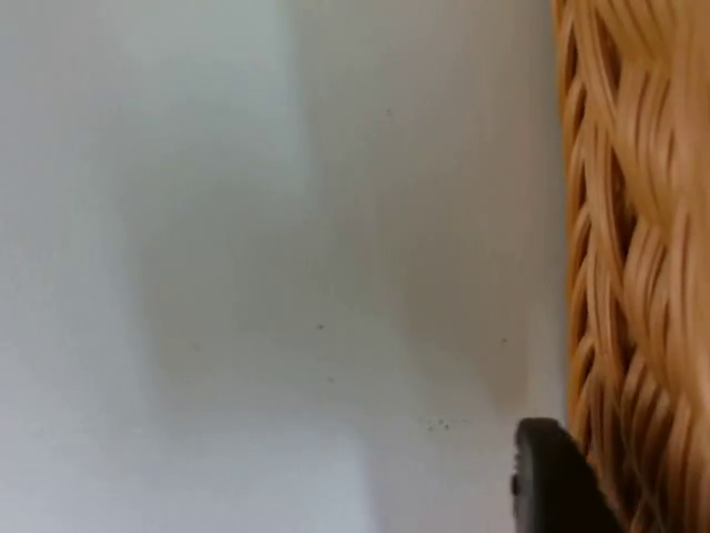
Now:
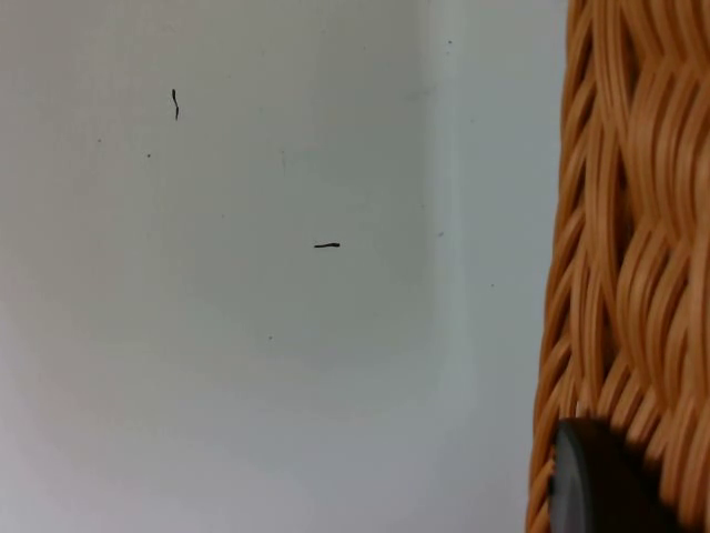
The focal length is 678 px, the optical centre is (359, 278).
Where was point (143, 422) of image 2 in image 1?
out of view
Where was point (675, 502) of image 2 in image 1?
on the gripper
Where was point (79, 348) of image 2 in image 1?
out of view
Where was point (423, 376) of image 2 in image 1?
out of view
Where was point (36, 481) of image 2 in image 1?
out of view
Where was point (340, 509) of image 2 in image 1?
out of view
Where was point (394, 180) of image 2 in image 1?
out of view
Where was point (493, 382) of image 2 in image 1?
out of view
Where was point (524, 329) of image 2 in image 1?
out of view
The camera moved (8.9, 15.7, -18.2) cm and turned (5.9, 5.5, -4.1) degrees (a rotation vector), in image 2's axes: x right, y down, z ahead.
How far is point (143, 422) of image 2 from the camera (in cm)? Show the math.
Same point in image 1: out of view, so can't triangulate
Estimated depth ≈ 33.4 cm
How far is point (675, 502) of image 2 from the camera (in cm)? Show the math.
Same point in image 1: it moves with the camera, so can't triangulate
Estimated depth ≈ 11.1 cm
